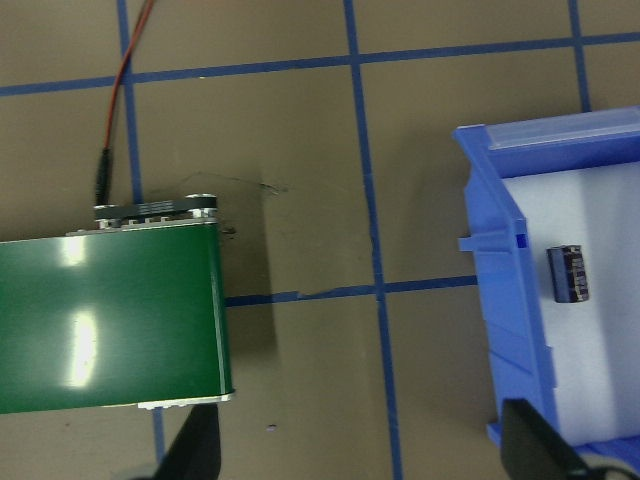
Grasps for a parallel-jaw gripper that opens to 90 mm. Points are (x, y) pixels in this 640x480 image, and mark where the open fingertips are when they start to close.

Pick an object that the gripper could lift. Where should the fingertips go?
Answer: [[523, 271], [592, 272]]

